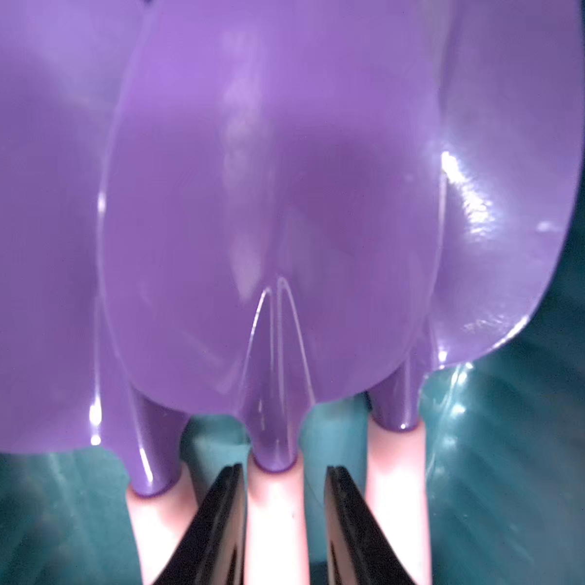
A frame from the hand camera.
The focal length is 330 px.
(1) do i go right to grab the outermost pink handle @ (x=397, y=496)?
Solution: Yes
